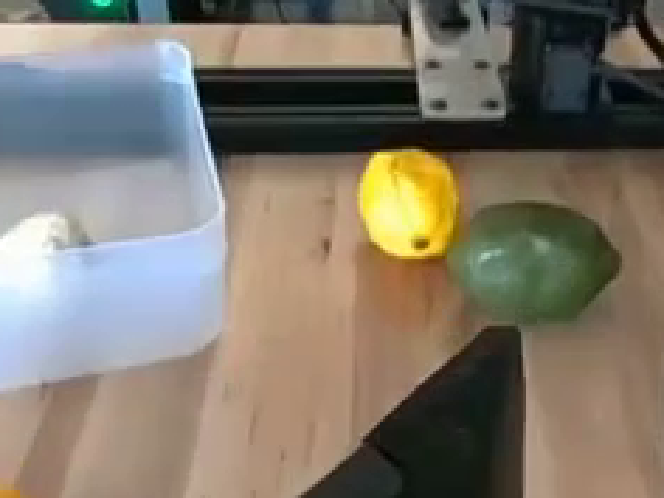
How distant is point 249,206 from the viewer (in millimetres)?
497

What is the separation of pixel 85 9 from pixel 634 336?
1.729m

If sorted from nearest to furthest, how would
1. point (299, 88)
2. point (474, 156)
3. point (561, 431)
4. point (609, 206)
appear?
1. point (561, 431)
2. point (609, 206)
3. point (474, 156)
4. point (299, 88)

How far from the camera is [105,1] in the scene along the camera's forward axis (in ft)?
6.172

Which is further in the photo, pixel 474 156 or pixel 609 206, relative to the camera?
pixel 474 156

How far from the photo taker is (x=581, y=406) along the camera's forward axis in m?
0.364

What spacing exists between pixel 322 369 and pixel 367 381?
2.0 cm

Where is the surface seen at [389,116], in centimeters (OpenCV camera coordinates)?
(3.5, -7.7, 53.6)

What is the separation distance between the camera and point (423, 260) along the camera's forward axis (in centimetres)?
45.0

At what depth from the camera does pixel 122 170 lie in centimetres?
51.7

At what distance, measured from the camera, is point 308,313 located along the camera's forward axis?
16.76 inches

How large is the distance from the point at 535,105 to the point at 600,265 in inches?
6.53

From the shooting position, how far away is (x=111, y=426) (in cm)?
37.9

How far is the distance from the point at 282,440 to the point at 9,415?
107 mm

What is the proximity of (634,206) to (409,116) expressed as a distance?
0.142 m

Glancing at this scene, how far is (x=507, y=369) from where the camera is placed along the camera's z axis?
9.0cm

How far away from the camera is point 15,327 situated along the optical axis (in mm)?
378

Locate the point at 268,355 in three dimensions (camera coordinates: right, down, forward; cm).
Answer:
(-2.5, 4.5, 40.5)

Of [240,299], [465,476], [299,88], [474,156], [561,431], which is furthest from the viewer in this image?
[299,88]

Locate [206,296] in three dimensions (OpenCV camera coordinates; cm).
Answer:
(-4.8, 1.9, 39.0)

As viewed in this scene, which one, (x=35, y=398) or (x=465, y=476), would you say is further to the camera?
(x=35, y=398)

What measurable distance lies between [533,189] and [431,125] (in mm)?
72

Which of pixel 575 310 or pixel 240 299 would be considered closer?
pixel 575 310
